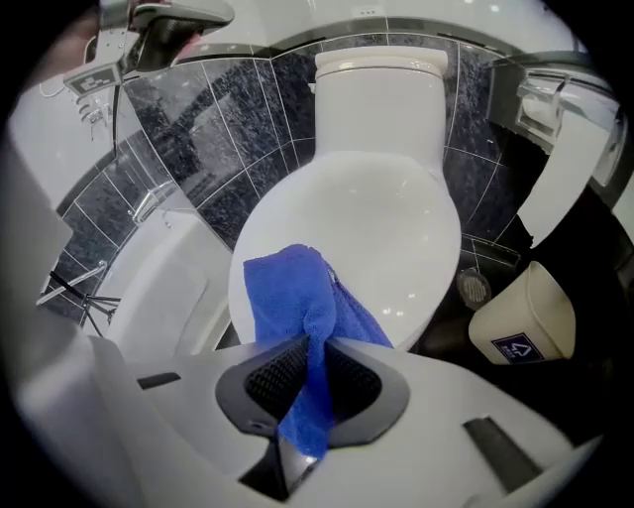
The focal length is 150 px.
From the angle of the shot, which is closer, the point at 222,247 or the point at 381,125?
the point at 381,125

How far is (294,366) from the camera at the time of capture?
0.285 ft

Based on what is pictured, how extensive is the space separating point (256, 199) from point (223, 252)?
0.24 m

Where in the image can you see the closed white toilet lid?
[382, 228]

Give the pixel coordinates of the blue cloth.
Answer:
(291, 293)

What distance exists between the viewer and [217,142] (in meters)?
0.34

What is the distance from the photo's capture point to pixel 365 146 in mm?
371

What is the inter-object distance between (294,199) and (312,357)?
0.26m

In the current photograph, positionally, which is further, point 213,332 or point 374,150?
point 213,332

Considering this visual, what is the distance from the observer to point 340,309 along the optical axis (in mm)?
115

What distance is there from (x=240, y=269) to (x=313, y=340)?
0.501 feet

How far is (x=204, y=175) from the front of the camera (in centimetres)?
34.6

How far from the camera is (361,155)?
0.31 metres

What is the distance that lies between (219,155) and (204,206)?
0.17 meters

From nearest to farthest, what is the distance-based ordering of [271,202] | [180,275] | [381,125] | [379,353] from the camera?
[379,353], [271,202], [381,125], [180,275]

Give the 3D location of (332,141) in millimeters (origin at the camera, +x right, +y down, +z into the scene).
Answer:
(46, -369, 408)

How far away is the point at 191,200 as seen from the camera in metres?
0.34

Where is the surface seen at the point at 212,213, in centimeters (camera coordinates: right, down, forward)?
(-33.4, -13.8, 41.0)

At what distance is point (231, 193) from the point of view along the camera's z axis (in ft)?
1.48
